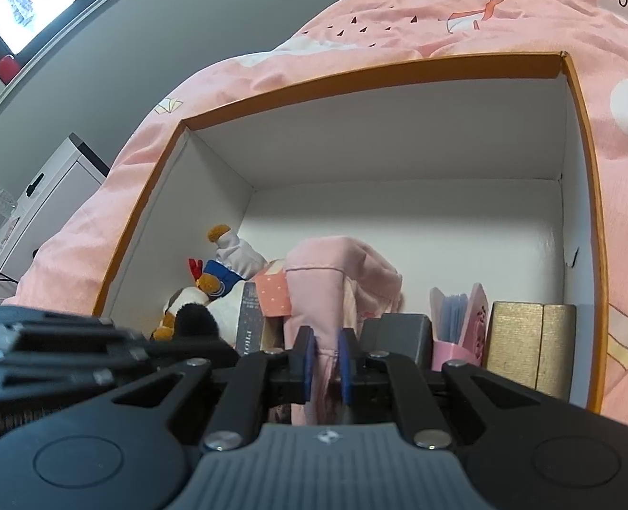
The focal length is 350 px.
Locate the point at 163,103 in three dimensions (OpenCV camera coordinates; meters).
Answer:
(-0.201, -0.200, 0.412)

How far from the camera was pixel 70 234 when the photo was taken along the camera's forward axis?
1.018ft

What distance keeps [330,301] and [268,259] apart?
0.156 m

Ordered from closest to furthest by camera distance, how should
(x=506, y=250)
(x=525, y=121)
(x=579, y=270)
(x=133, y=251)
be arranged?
(x=579, y=270) → (x=525, y=121) → (x=506, y=250) → (x=133, y=251)

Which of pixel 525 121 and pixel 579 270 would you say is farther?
pixel 525 121

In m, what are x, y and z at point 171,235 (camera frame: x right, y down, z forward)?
(-0.122, -0.016, 0.287)

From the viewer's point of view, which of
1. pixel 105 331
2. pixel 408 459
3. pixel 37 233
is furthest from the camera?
pixel 37 233

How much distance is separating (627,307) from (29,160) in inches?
59.68

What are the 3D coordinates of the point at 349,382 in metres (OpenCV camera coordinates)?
(0.009, 0.034, 0.091)

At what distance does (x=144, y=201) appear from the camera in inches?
10.37

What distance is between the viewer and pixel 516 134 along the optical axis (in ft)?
0.622

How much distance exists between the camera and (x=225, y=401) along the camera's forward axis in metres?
0.072

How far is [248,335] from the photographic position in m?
0.184

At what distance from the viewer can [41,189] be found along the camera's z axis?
0.633 metres

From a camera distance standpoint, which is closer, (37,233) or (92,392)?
(92,392)

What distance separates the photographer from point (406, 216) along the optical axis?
264mm

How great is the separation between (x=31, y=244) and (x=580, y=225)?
879 mm

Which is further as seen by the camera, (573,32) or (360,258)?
(573,32)

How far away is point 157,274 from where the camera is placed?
27.6 cm

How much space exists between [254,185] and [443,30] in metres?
0.324

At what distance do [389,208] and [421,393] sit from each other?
0.217 metres

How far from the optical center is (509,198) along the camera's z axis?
0.743ft

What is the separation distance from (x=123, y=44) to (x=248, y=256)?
1232 millimetres
